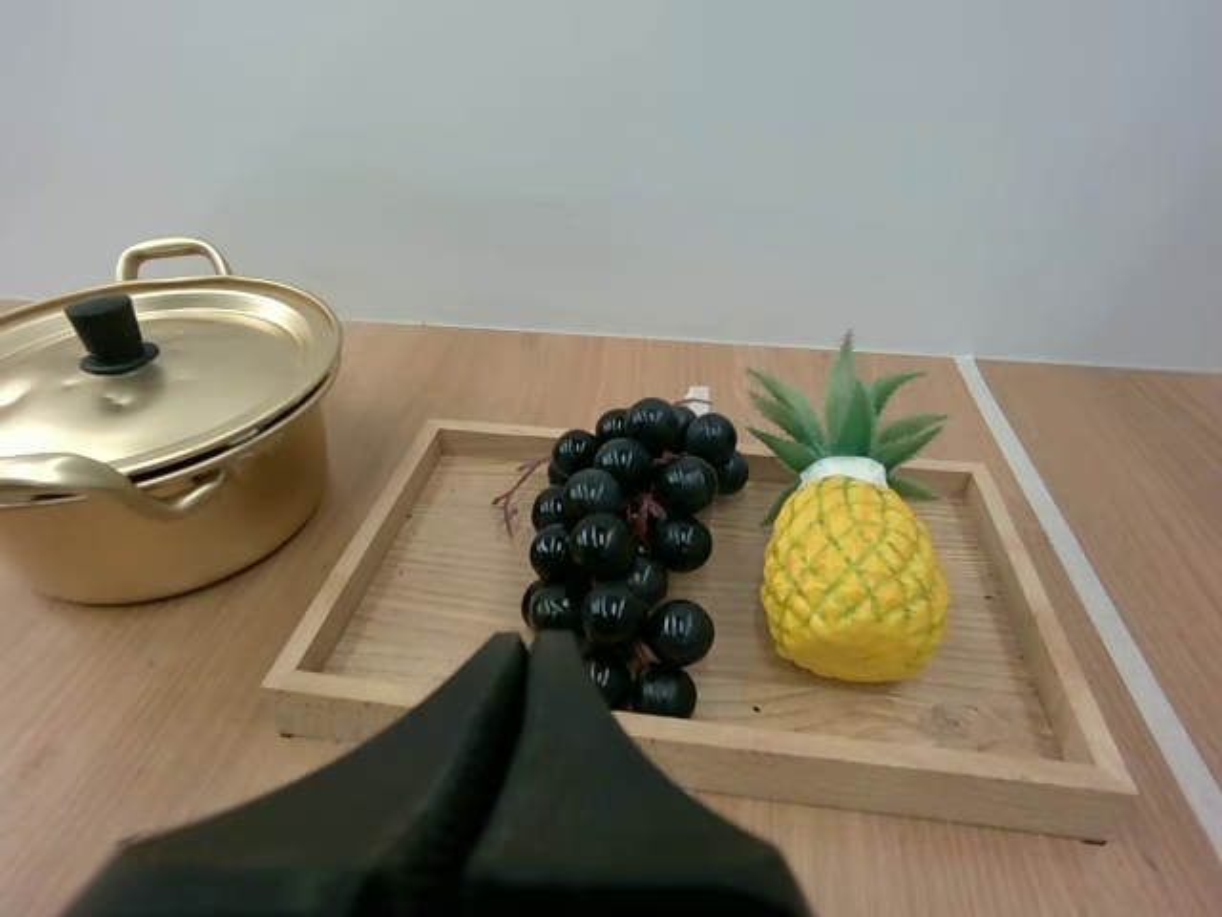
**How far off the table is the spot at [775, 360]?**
0.0 centimeters.

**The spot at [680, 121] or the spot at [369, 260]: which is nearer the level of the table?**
The spot at [369, 260].

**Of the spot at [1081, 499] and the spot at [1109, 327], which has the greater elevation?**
The spot at [1109, 327].

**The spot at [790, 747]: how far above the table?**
2.3 centimeters.

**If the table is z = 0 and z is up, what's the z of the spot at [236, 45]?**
16.7 centimeters.

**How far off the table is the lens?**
22.0 centimeters.

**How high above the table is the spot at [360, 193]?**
8.7 centimeters.

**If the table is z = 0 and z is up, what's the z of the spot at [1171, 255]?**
7.1 centimeters.

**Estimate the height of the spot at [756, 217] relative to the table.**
8.2 centimeters.

